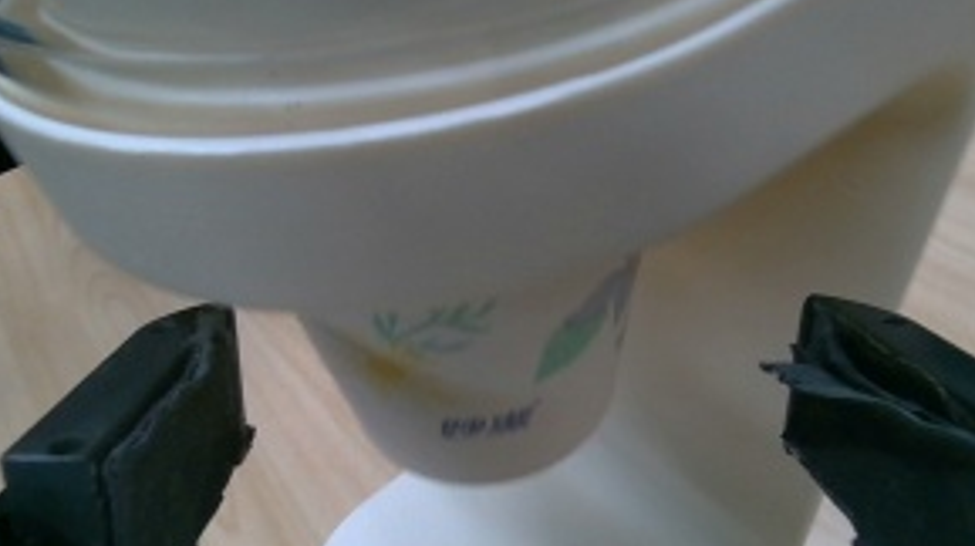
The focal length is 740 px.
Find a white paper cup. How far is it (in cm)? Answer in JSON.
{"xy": [474, 379], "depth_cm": 10.4}
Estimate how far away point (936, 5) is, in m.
0.074
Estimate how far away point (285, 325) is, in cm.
31.0
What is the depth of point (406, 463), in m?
0.127
